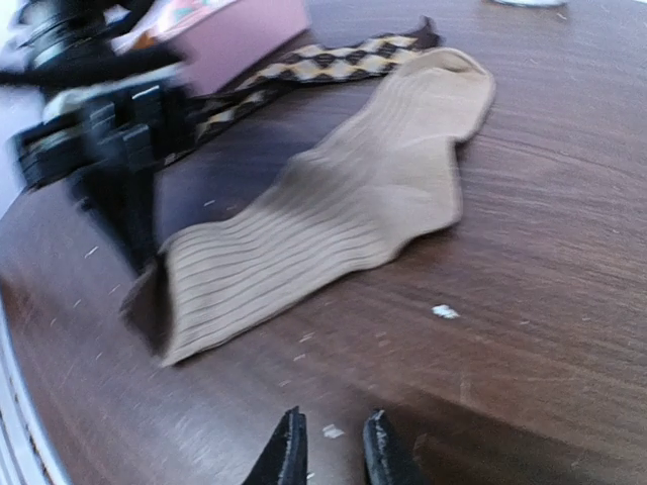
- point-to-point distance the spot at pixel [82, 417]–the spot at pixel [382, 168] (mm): 233
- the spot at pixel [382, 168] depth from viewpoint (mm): 187
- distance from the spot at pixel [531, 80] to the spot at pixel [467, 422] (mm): 229
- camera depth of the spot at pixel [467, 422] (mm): 103
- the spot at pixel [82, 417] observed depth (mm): 149
